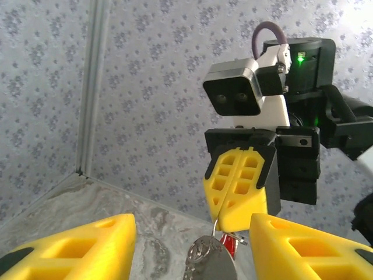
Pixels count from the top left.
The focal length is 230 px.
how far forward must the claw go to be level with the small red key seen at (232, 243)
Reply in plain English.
Close to 5.1 centimetres.
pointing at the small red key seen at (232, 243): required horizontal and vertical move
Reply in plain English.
Approximately 3.0 centimetres right and 7.0 centimetres down.
